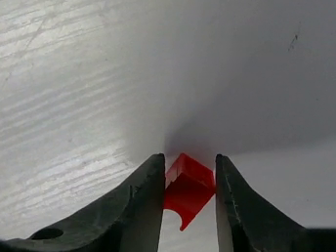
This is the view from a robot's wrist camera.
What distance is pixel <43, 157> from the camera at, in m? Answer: About 0.158 m.
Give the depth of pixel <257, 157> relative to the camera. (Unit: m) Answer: About 0.155 m.
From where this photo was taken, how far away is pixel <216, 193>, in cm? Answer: About 14.4 cm.
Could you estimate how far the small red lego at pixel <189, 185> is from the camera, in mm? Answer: About 143 mm.
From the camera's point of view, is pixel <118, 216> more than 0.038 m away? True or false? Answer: True.
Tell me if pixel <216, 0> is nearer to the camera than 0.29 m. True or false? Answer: True.
